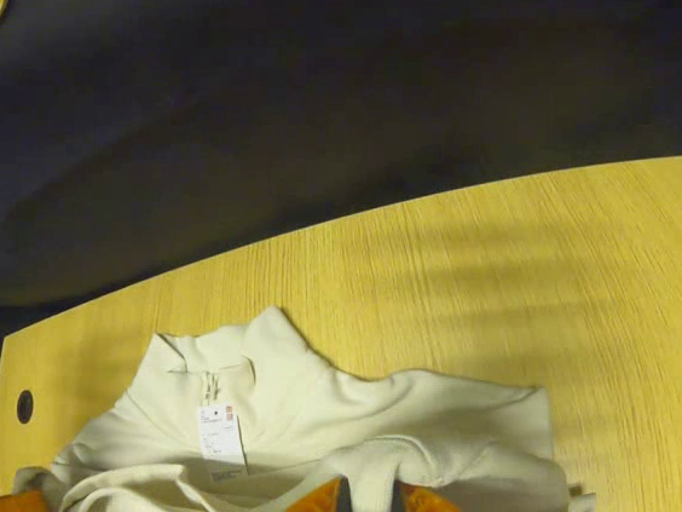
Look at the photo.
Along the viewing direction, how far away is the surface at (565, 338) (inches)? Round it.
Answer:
It's about 10 in away.
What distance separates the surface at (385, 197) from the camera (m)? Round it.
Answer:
It's roughly 0.37 m from the lens.
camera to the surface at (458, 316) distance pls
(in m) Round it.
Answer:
Close to 0.28 m.
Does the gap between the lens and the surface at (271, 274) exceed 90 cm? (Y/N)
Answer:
N
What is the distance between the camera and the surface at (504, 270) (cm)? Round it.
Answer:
29 cm or so.
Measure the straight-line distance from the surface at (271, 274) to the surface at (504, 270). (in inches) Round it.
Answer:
Approximately 8 in.
